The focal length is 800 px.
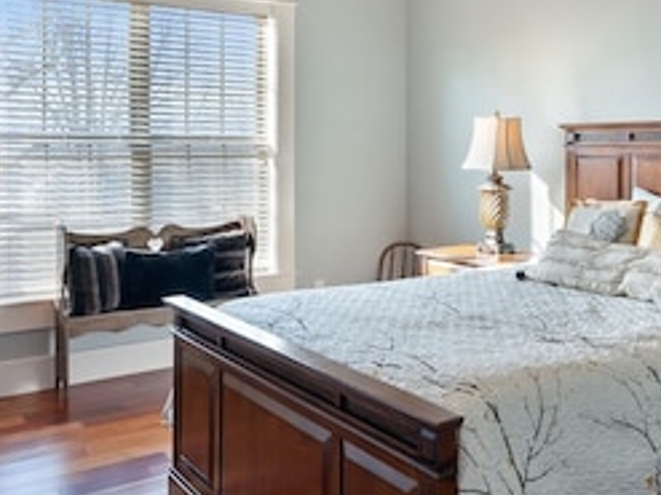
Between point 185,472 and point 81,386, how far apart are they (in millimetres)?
1842

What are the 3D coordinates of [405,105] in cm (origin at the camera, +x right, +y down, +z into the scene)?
(54, -100, 552)

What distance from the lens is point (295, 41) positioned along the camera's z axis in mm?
5085

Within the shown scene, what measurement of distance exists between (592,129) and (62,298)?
2.76m

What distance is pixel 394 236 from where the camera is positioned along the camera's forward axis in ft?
18.2

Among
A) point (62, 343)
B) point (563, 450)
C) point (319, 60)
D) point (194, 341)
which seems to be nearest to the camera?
point (563, 450)

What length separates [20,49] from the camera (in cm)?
443

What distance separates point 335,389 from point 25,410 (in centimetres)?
272

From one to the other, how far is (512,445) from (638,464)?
1.47ft

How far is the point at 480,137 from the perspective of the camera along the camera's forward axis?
4232mm

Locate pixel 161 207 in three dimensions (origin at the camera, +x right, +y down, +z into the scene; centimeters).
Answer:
(-93, -26, 487)

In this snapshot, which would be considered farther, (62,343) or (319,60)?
(319,60)

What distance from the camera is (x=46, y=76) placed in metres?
4.50

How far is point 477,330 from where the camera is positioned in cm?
242

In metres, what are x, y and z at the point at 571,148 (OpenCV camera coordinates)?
(1.26, -0.52, 4.01)

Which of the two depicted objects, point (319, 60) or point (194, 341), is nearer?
point (194, 341)

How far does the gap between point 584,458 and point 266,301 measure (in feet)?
4.32

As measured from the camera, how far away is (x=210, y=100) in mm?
4941

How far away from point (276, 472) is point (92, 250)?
2272mm

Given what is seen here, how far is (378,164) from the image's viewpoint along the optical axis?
17.9 ft

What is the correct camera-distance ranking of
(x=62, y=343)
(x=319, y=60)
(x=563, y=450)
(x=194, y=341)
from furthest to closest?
1. (x=319, y=60)
2. (x=62, y=343)
3. (x=194, y=341)
4. (x=563, y=450)

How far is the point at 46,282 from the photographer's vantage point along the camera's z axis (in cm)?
461
